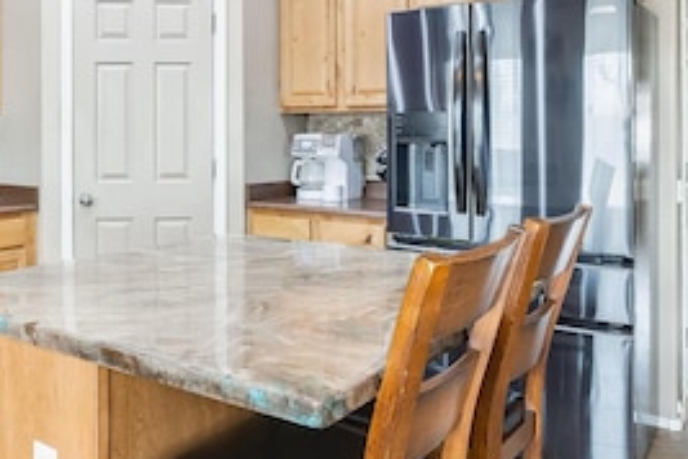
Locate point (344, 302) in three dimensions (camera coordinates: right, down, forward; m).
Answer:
(-0.01, 0.16, 1.78)

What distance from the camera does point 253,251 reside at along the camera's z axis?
2395 mm

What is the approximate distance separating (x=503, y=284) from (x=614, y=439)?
1.99 m

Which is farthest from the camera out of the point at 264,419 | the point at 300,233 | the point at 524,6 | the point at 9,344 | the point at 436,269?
the point at 300,233

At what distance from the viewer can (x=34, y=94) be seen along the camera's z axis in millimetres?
3813

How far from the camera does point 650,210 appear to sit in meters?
3.80

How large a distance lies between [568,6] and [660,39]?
704mm

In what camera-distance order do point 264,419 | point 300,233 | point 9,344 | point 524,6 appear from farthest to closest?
1. point 300,233
2. point 524,6
3. point 264,419
4. point 9,344

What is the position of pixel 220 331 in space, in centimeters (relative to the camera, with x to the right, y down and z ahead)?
(-23, 19, 146)

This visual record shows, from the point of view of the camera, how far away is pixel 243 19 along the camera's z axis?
398 centimetres

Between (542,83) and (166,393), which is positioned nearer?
(166,393)

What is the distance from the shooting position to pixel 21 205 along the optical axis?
377cm

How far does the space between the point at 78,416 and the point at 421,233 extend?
2284 millimetres

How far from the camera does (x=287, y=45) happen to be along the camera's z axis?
14.1 ft

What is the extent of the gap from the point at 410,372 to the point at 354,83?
3.06 metres

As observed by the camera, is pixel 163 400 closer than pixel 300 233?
Yes

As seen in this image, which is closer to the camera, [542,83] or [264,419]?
[264,419]

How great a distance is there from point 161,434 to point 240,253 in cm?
79

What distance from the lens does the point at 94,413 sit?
1.43 m

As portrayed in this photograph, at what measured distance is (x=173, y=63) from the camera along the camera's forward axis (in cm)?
392

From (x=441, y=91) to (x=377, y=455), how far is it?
240 centimetres

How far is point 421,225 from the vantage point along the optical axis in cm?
356

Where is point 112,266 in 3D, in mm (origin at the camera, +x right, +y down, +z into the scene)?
(-626, 105, 2049)
